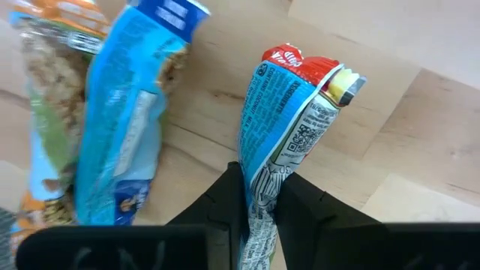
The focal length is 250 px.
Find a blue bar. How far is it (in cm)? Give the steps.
Position in the image: (136, 112)
Endpoints: (87, 95), (159, 120)
Size in the image = √((159 - 87)² + (120 - 95)²) = 76 px
Real size ≈ 2.9 cm
Distance = focal length × real size / size in the image = 250 × 2.9 / 76 = 9.5 cm
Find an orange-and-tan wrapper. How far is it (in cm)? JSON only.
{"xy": [49, 127], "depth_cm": 10.1}
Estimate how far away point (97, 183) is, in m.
0.110
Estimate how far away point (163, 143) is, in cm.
12.4
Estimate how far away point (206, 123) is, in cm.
11.6
